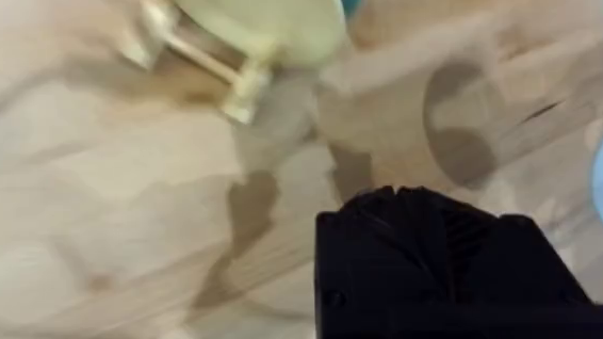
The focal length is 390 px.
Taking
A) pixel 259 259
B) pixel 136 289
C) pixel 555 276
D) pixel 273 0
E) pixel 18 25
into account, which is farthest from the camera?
pixel 259 259

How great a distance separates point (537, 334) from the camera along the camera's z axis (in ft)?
0.333

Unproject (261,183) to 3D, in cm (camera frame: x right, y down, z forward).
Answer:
(-2.9, 1.0, 28.2)

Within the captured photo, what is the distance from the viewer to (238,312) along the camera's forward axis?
0.285 m

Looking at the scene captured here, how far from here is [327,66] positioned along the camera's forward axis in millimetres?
292

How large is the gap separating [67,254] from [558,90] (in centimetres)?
44.3

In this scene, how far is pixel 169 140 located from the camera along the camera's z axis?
25.8 cm

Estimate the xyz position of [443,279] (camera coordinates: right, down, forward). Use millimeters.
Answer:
(48, 37, 131)

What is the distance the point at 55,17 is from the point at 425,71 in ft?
0.869

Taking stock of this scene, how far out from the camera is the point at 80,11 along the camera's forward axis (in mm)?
232

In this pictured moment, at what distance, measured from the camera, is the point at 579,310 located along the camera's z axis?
0.351 ft

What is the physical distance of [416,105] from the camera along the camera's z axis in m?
0.323

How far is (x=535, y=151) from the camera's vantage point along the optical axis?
376 mm

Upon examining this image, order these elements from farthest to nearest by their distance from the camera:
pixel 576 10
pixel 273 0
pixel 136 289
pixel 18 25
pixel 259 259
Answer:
pixel 576 10, pixel 259 259, pixel 136 289, pixel 18 25, pixel 273 0

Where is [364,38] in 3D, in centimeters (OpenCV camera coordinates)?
(4.9, -10.1, 30.0)

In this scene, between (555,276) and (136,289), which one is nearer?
(555,276)

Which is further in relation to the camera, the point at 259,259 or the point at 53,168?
the point at 259,259

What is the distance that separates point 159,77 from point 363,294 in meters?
0.194

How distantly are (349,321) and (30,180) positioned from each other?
0.213 metres

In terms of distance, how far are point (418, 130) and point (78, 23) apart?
255 mm

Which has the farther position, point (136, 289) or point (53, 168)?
point (136, 289)

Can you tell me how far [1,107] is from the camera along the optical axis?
0.224 m

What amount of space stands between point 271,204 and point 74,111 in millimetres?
140
